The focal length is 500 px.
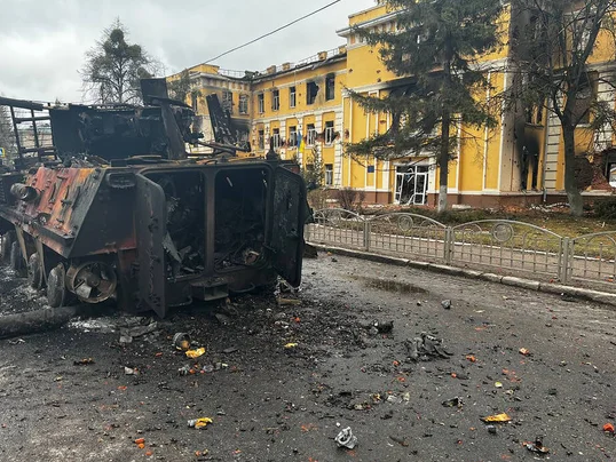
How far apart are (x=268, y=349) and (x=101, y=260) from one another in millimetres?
2504

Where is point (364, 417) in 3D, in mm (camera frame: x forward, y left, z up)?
(3865, -440, -1453)

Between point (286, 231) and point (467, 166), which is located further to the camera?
point (467, 166)

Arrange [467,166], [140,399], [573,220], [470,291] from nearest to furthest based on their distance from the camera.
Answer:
[140,399] → [470,291] → [573,220] → [467,166]

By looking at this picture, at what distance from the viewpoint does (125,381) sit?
4557 millimetres

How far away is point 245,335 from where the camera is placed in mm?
5855

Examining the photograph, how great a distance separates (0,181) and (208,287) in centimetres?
617

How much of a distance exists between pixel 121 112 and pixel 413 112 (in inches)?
558

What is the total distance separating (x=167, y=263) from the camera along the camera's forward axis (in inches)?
250

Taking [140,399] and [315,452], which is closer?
[315,452]

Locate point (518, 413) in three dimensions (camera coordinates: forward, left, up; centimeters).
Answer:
(397, -167, -145)

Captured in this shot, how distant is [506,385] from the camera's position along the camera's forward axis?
178 inches

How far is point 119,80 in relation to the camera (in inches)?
1144

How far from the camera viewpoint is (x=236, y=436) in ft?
11.7

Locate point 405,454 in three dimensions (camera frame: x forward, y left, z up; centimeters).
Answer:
(336, -66, -151)

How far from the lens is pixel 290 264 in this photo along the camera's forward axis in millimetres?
7390

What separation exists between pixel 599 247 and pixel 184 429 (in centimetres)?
724

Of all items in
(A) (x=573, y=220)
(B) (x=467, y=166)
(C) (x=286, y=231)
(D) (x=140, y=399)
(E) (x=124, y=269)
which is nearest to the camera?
(D) (x=140, y=399)

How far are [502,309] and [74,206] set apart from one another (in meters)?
5.99

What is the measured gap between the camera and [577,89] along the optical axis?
21.4 metres

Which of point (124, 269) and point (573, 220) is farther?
point (573, 220)

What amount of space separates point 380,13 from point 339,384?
30.8m

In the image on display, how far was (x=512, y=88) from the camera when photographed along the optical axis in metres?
21.1
